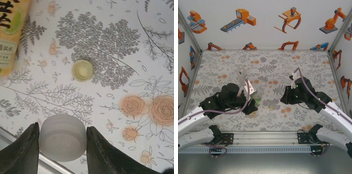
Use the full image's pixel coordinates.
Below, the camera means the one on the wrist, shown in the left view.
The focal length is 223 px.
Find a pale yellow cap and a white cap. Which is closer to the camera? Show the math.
Pale yellow cap: pixel (82, 70), depth ≈ 31.7 cm
White cap: pixel (63, 138), depth ≈ 13.6 cm
Comparison: 13.6 < 31.7
Closer: white cap
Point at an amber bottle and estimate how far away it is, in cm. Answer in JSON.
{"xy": [1, 22], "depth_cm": 30.2}
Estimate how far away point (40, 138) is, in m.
0.139
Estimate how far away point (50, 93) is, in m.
0.347
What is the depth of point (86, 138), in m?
0.142
